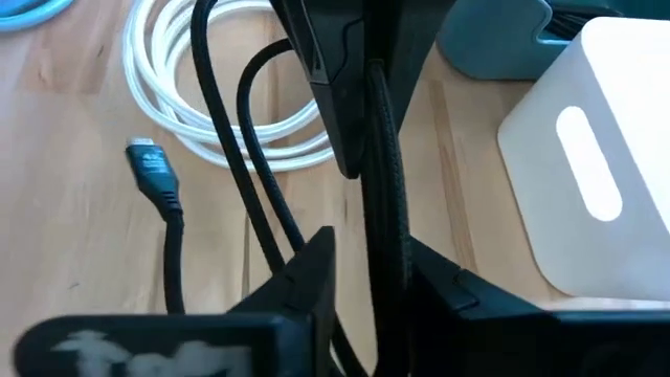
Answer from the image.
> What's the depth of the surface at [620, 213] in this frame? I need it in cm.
About 14.3 centimeters.
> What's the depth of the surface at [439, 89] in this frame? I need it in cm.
About 24.3 centimeters.
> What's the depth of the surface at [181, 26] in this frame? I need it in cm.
About 21.5 centimeters.
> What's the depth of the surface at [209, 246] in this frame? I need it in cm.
About 17.7 centimeters.
